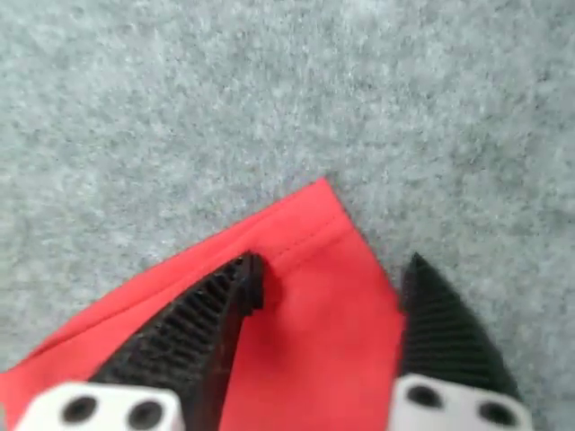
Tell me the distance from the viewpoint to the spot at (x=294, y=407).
It's about 119 mm away.

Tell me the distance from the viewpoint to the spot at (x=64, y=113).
It's about 122 mm away.

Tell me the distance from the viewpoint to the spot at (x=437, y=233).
It's about 123 mm away.

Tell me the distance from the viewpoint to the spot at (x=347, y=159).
It's about 122 mm away.

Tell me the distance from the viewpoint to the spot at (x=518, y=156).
It's about 122 mm away.

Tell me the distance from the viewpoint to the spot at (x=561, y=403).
It's about 124 mm away.

